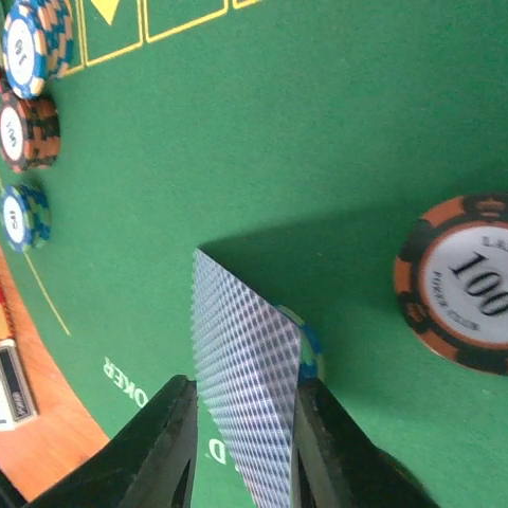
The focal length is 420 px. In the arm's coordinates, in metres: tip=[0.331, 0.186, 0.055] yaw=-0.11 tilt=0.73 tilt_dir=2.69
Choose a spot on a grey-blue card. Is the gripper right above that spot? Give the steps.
Grey-blue card: at (243, 349)
Where the gripper would land: (285, 375)
Offset right in the image ≈ -0.023 m
Offset up in the image ≈ -0.003 m
Image right, in the arm's axes = (cos(yaw), sin(yaw)) = (cos(-0.11), sin(-0.11)) = (0.994, -0.110)
Image up, in the arm's axes = (-sin(yaw), cos(yaw)) = (0.110, 0.994)
Move = offset right · image right + offset up · image up = -0.023 · (0.994, -0.110) + (-0.003) · (0.110, 0.994) = (-0.023, 0.000) m
Target = tip + move = (0.331, 0.186) + (-0.023, 0.000) = (0.308, 0.186) m
Distance to move = √((-0.023)² + 0.000²) = 0.023 m
Lined up (within 0.02 m)? 0.023 ≥ 0.02, so no
